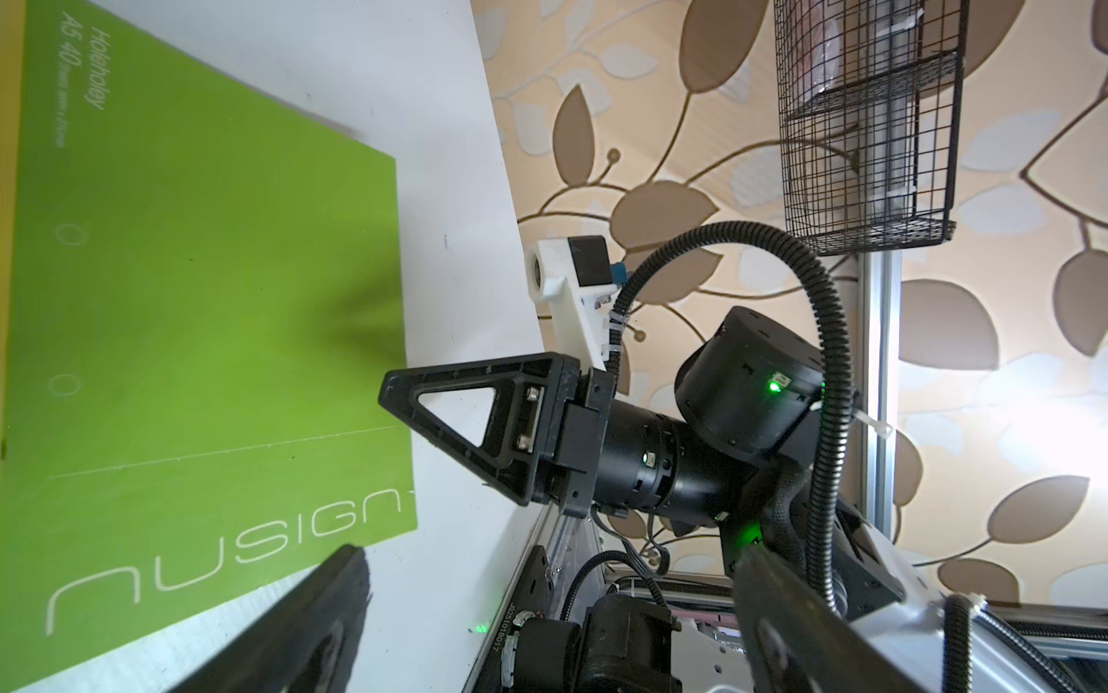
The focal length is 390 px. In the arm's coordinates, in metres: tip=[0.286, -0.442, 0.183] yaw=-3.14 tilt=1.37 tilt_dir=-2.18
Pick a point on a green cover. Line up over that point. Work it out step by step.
Green cover: at (205, 451)
Spot straight below the gripper: (150, 559)
Error right in the image ~ 0.003 m
Error up in the image ~ 0.038 m
Image right, in the arm's axes = (cos(yaw), sin(yaw)) = (cos(-3.14), sin(-3.14)) = (-1.000, -0.002)
Image up, in the arm's axes = (-sin(yaw), cos(yaw)) = (0.002, -1.000)
Move = error right * image right + error up * image up = 0.003 * (-1.000, -0.002) + 0.038 * (0.002, -1.000) = (-0.003, -0.038) m
Goal = tip + move = (0.286, -0.442) + (-0.003, -0.038) = (0.283, -0.480) m
Length of the move = sqrt((-0.003)**2 + (-0.038)**2) = 0.038 m
Already lined up (within 0.02 m)? 0.038 >= 0.02, so no
